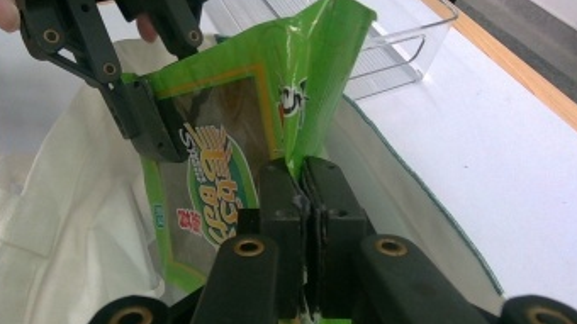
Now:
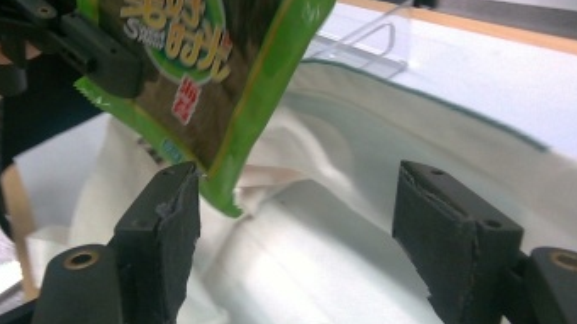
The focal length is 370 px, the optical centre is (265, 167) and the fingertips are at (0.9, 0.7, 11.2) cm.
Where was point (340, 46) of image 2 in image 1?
[381, 42]
